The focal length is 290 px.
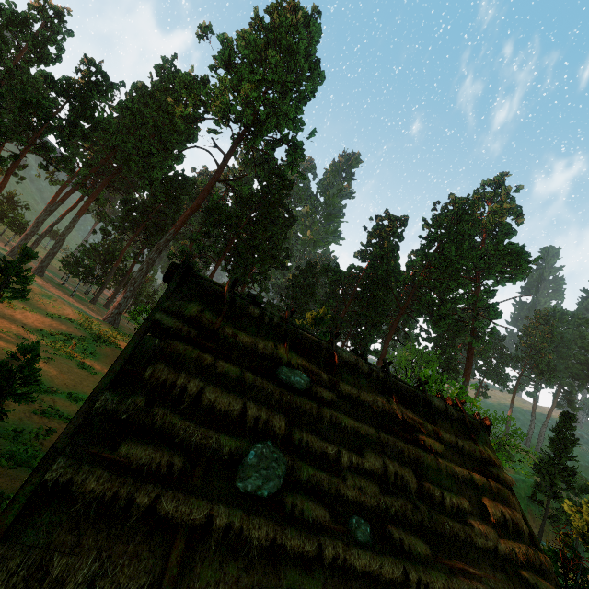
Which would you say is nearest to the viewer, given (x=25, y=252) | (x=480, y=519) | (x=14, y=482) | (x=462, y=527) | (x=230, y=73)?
(x=462, y=527)

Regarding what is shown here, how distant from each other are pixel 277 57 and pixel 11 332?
4077cm

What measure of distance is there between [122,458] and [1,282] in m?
26.3

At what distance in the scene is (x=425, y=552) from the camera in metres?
6.01

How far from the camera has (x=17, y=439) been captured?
11.3 m

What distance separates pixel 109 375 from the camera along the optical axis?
17.2 feet

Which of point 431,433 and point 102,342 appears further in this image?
point 102,342

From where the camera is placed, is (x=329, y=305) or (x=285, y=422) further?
(x=329, y=305)

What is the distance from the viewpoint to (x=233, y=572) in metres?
4.31

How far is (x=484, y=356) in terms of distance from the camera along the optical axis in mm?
64312

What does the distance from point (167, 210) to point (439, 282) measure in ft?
145

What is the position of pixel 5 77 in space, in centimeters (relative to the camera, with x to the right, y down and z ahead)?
(-3374, -2534, 3444)

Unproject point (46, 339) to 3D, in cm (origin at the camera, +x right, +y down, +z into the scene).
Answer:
(-2042, 368, 2425)

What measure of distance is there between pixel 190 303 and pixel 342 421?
190 inches

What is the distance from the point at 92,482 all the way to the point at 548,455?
2114 inches

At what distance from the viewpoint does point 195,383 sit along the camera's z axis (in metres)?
5.88

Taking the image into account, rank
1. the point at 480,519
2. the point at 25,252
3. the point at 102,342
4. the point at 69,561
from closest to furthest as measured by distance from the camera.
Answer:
1. the point at 69,561
2. the point at 480,519
3. the point at 25,252
4. the point at 102,342

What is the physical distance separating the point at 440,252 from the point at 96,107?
50.3m

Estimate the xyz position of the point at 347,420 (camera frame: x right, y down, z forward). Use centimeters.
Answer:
(134, 318, 746)

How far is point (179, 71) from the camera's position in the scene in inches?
1800

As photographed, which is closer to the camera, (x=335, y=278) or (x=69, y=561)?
(x=69, y=561)

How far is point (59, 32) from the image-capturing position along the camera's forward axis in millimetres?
37156

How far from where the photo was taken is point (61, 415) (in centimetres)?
1455
